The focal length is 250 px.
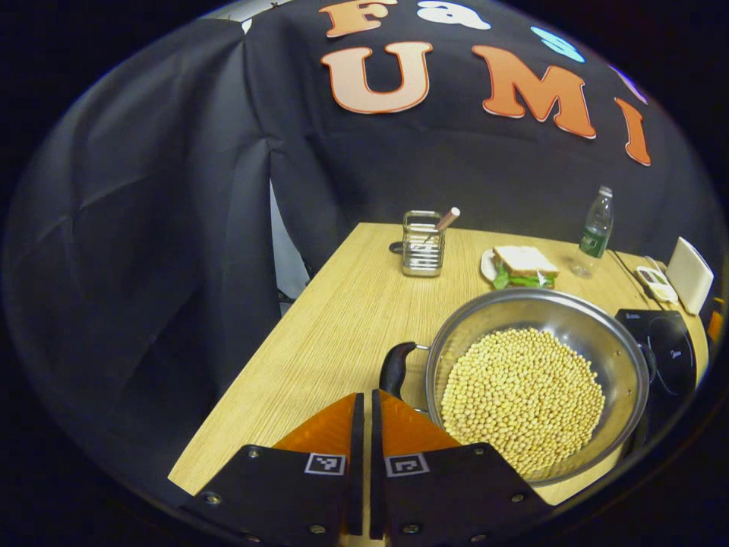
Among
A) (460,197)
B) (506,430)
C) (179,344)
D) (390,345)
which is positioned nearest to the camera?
(506,430)

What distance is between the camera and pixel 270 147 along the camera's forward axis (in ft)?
2.105

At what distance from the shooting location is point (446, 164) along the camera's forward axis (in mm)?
599

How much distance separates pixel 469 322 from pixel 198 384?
661 millimetres

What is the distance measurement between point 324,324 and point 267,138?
687mm

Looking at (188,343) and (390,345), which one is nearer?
(390,345)

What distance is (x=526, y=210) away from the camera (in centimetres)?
56.2

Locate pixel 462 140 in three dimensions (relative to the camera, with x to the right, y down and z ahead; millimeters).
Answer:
(273, -422, 543)

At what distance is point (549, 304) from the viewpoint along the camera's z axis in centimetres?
25.0

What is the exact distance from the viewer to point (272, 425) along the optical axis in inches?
7.72

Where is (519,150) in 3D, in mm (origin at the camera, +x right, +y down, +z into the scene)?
(421, -378, 478)

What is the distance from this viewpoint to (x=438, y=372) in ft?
0.693

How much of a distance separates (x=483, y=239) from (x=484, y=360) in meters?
0.401

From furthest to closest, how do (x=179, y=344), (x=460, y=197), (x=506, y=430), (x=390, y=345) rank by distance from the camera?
(x=460, y=197), (x=179, y=344), (x=390, y=345), (x=506, y=430)

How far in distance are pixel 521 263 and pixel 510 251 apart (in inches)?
2.41

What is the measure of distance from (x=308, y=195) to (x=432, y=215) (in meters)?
0.450

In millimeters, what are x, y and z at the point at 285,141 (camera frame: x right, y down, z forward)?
(-245, -473, 633)

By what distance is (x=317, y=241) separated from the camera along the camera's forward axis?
838 mm

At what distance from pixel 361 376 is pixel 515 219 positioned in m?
0.642

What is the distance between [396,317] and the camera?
33.6 centimetres

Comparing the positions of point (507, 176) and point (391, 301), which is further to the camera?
point (507, 176)

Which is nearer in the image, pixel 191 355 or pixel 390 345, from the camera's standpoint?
pixel 390 345

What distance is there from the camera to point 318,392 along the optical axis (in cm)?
23.7
